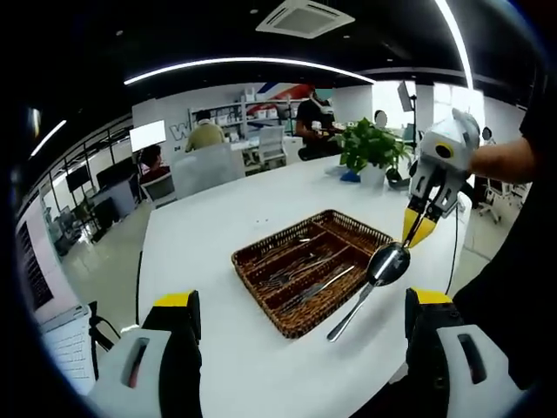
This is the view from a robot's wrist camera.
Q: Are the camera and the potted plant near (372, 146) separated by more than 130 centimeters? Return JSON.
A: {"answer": false}
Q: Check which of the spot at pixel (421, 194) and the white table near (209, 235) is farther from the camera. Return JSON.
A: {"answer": "white table near (209, 235)"}
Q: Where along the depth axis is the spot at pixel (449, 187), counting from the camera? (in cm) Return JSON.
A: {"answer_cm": 18.8}
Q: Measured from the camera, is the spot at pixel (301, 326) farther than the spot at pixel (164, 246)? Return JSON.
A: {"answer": false}
